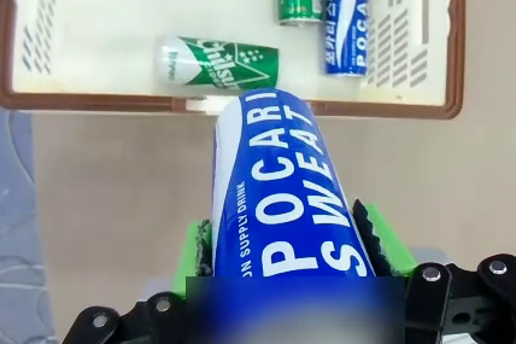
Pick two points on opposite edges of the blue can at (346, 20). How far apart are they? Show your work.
Physical span ≈ 4.9 cm
Edge pixels: (326, 20), (367, 21)
Span in pixels = √((367 − 326)² + (21 − 20)²) = 41 px
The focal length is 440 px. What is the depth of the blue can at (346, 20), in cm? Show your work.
Distance from the camera = focal length × physical span / span in pixels = 440 × 4.9 / 41 = 52.6 cm
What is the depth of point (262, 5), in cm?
51.8
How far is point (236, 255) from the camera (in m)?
0.11
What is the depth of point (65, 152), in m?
0.46
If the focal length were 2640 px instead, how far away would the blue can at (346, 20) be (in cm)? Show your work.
Distance from the camera = focal length × physical span / span in pixels = 2640 × 4.9 / 41 = 315.5 cm
